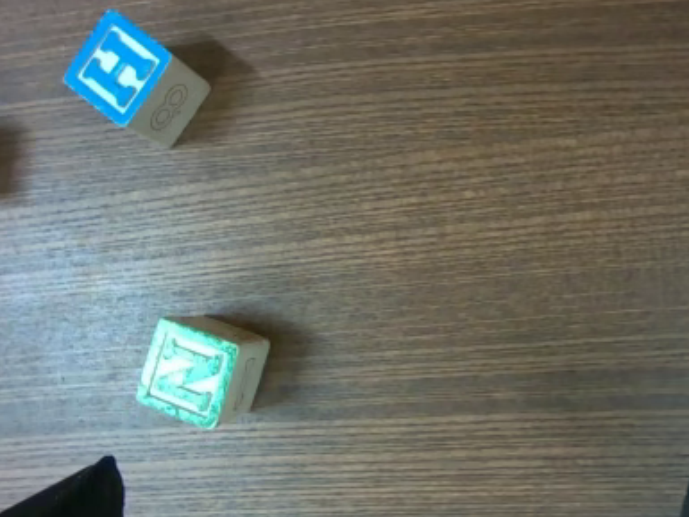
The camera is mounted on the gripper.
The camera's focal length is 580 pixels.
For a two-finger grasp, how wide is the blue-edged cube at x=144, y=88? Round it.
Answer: 3 centimeters
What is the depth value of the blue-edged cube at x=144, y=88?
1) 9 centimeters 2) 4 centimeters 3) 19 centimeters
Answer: 3) 19 centimeters
